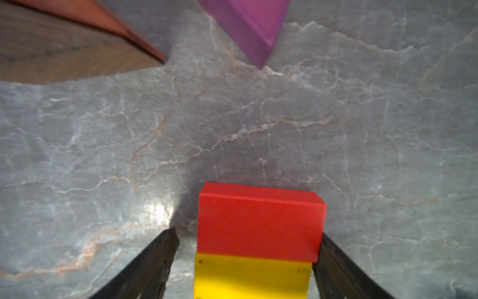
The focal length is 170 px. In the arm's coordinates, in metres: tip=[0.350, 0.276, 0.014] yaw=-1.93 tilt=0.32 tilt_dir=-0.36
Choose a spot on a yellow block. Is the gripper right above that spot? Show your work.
Yellow block: pixel (228, 276)
Spot straight below the gripper: (239, 242)
Gap right in the picture ~ -0.005 m
Gap up in the picture ~ -0.003 m
Picture right, in the arm's axes = (cos(yaw), sin(yaw)) = (cos(-1.93), sin(-1.93)) = (-0.352, -0.936)
Picture up, in the arm's axes = (-sin(yaw), cos(yaw)) = (0.936, -0.352)
Move = gap right * picture right + gap up * picture up = -0.005 * (-0.352, -0.936) + (-0.003) * (0.936, -0.352) = (-0.001, 0.006) m
Target = tip + move = (0.350, 0.276) + (-0.001, 0.006) = (0.349, 0.282) m
Length of the move = sqrt((-0.001)**2 + 0.006**2) = 0.006 m
Lined up (within 0.02 m)? 0.006 < 0.02, so yes
